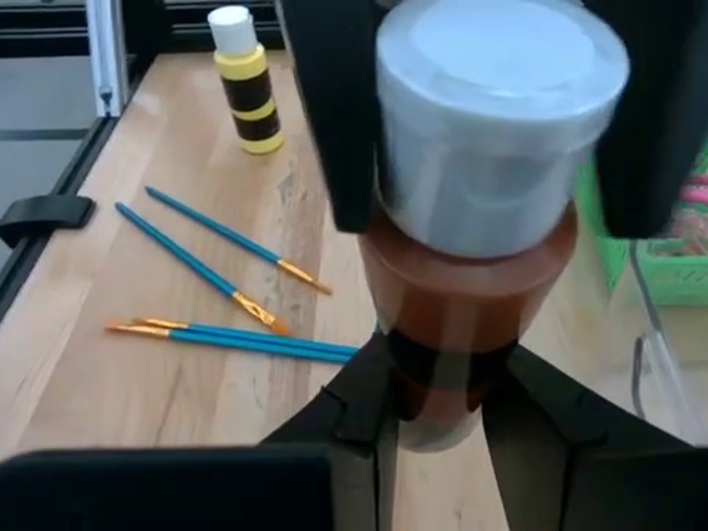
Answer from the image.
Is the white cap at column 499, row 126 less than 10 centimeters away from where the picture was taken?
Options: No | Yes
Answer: Yes
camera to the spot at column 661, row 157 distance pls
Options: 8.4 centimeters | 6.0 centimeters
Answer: 6.0 centimeters
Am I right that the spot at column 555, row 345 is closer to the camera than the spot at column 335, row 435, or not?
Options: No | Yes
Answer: No
